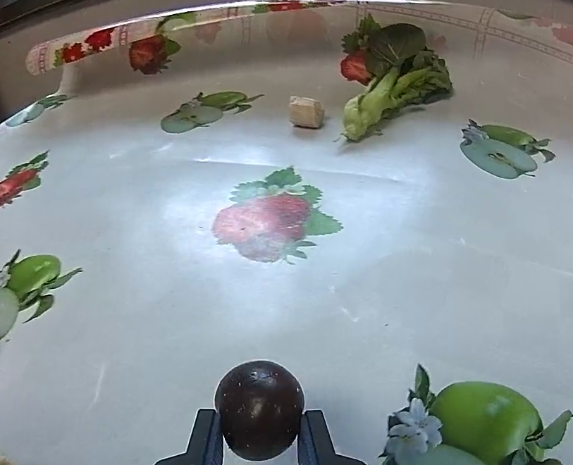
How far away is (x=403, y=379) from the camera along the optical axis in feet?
0.545

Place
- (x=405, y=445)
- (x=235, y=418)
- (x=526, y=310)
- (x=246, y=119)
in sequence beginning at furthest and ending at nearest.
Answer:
(x=246, y=119), (x=526, y=310), (x=405, y=445), (x=235, y=418)

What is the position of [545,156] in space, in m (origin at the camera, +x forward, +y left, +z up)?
(0.296, -0.203, 0.069)

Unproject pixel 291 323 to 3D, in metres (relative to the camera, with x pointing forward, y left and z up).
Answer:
(0.194, -0.002, -0.041)

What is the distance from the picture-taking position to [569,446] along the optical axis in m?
0.132

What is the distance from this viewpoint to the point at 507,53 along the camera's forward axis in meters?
0.373

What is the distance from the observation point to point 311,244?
0.234m

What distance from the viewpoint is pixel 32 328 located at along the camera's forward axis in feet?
0.677

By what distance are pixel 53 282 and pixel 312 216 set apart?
161mm

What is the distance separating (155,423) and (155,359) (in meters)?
0.033

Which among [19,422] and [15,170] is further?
[15,170]

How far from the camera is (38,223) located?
0.951ft

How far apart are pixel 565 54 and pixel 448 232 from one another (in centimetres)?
29.6

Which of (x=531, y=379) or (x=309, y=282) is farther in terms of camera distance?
(x=309, y=282)

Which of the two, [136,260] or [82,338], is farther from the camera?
[136,260]

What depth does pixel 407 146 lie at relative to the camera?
0.310 m

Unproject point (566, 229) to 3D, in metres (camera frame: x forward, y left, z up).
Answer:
(0.230, -0.174, 0.010)

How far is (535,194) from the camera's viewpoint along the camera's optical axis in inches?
10.14

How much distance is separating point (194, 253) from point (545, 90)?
1.232ft

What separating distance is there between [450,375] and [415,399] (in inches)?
0.77

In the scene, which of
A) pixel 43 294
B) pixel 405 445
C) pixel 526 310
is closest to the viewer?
pixel 405 445

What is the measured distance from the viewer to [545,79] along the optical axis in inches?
14.52

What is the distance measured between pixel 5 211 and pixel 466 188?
1.170 feet
